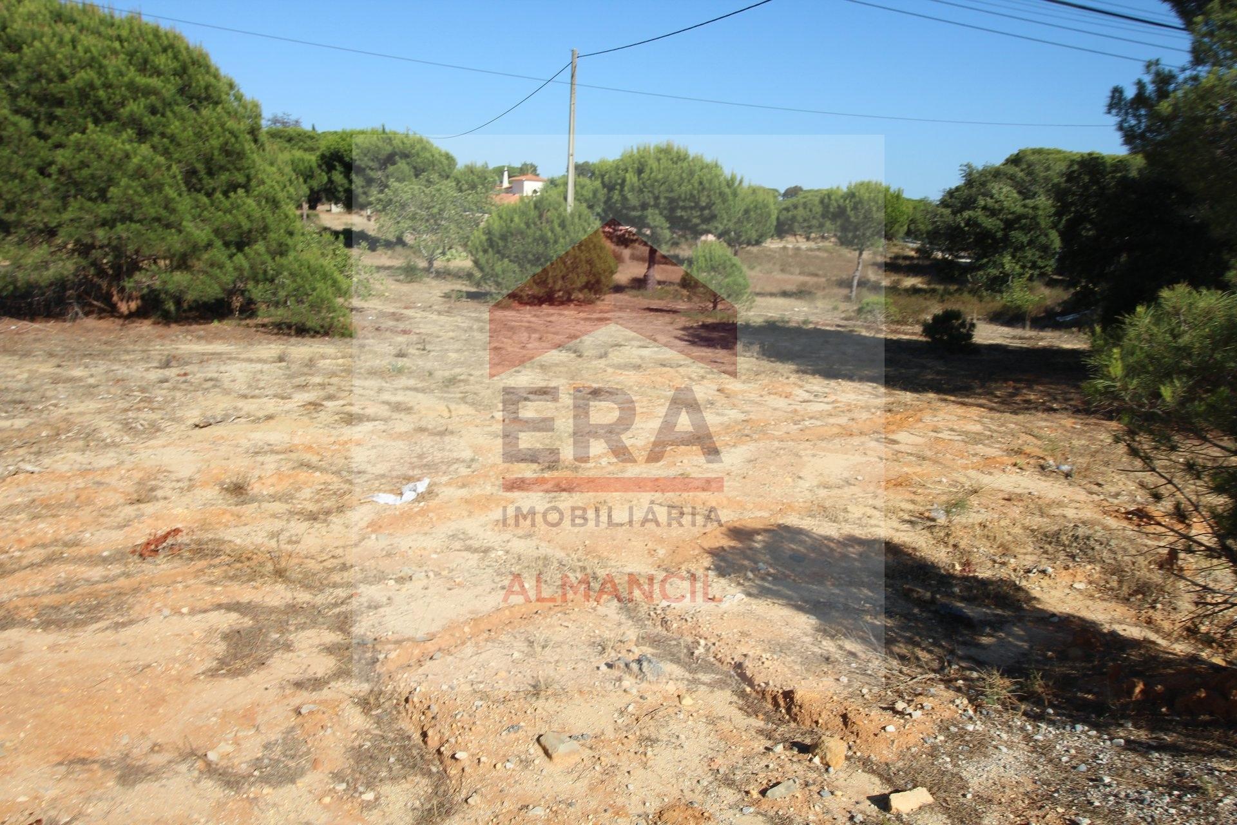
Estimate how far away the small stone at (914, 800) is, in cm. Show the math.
Endpoints: (889, 805), (932, 796)
Actual span ≈ 16.6 cm
Span in the image = √((932 − 889)² + (805 − 796)²) = 44 px
Focal length ≈ 810 px
Depth = focal length × actual span / span in the image = 810 × 16.6 / 44 = 305.6 cm
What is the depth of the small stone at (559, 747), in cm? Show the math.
Endpoints: (540, 746), (580, 746)
Actual span ≈ 16.8 cm
Span in the image = 580 − 540 = 40 px
Depth = focal length × actual span / span in the image = 810 × 16.8 / 40 = 340.2 cm
